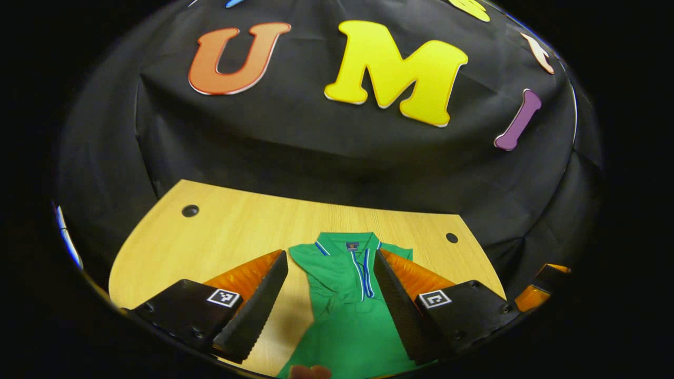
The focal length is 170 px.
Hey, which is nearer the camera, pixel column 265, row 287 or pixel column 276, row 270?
pixel column 265, row 287
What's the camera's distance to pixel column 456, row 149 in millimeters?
450
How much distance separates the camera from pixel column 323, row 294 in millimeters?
281
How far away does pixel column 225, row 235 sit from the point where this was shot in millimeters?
352
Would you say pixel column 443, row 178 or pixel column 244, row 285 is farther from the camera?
pixel column 443, row 178
